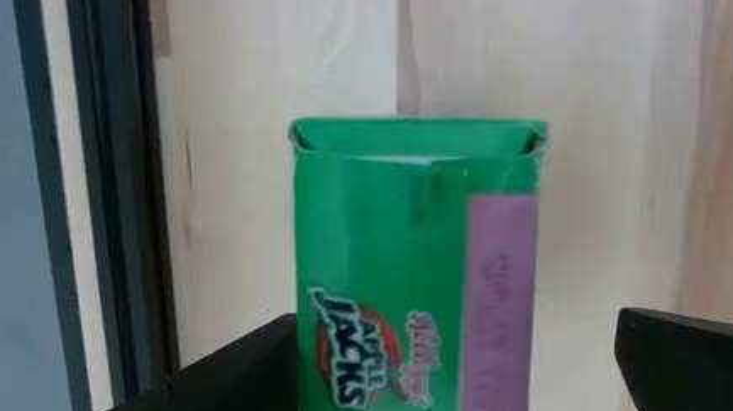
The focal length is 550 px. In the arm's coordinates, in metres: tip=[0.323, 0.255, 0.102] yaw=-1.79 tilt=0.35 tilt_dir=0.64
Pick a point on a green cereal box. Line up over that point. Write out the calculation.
Green cereal box: at (418, 372)
Where the gripper would land: (460, 337)
Gap right in the picture: about -0.001 m
Gap up in the picture: about 0.002 m
Picture right, in the arm's axes = (cos(yaw), sin(yaw)) = (cos(-1.79), sin(-1.79)) = (-0.217, -0.976)
Picture up, in the arm's axes = (-sin(yaw), cos(yaw)) = (0.976, -0.217)
Move = gap right * picture right + gap up * picture up = -0.001 * (-0.217, -0.976) + 0.002 * (0.976, -0.217) = (0.002, 0.001) m
Goal = tip + move = (0.323, 0.255) + (0.002, 0.001) = (0.325, 0.256) m
Distance to move = sqrt(0.002^2 + 0.001^2) = 0.002 m
Lined up already (within 0.02 m)? 0.002 < 0.02, so yes
